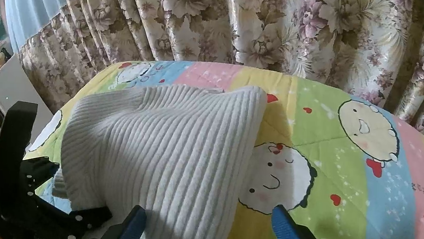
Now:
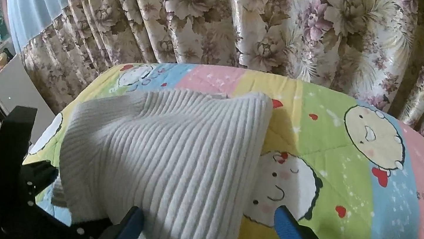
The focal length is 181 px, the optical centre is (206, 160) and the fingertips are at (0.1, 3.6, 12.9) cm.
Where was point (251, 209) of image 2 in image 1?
[247, 197]
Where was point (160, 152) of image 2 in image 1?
[158, 141]
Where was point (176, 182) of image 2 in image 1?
[173, 167]
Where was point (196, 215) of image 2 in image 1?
[191, 197]
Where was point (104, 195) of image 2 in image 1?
[103, 184]
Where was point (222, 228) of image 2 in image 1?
[216, 211]
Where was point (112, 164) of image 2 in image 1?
[112, 154]
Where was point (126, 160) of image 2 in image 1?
[125, 149]
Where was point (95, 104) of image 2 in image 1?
[96, 98]
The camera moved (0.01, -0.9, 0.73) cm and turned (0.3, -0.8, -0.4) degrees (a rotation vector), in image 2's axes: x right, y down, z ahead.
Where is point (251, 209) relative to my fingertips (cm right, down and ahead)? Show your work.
Same point in image 1: (247, 197)
Lens distortion: small
Without the rotation = (247, 197) rotated by (-0.3, 0.8, 0.4) degrees = (249, 198)
Disparity in y = 198 − 209 = -11 px
Pixels from centre = 198 − 160 = 38 px
Depth = (focal length × move down − pixels from centre × move ahead) / disparity = (181 × (-0.9) − 38 × 0.73) / (-11) = (-162.9 − 27.74) / (-11) = -190.64 / (-11) = 17.3 cm
Right of the camera ≈ 4.5 cm
Down from the camera ≈ 5.0 cm
Offset = (right, down, depth) − fingertips = (4.5, 5.0, 17.3) − (0.1, 3.6, 12.9) = (4.4, 1.4, 4.4) cm
Is that point where the fingertips would close? no
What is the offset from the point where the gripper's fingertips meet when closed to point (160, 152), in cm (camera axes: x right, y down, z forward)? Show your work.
Same point in image 1: (158, 141)
Lens distortion: small
Without the rotation = (158, 141) rotated by (-0.3, 0.8, 0.4) degrees = (161, 142)
Disparity in y = 142 − 152 = -10 px
Pixels from centre = 142 − 160 = -18 px
Depth = (focal length × move down − pixels from centre × move ahead) / disparity = (181 × (-0.9) − (-18) × 0.73) / (-10) = (-162.9 − (-13.14)) / (-10) = -149.76 / (-10) = 15.0 cm
Right of the camera = (x − centre x) × depth / focal length = (160 − 206) × 15.0 / 181 = -3.8 cm
Down from the camera = (y − centre y) × depth / focal length = (152 − 160) × 15.0 / 181 = -0.7 cm
Offset = (right, down, depth) − fingertips = (-3.8, -0.7, 15.0) − (0.1, 3.6, 12.9) = (-3.9, -4.3, 2.1) cm
Is that point where the fingertips would close? no
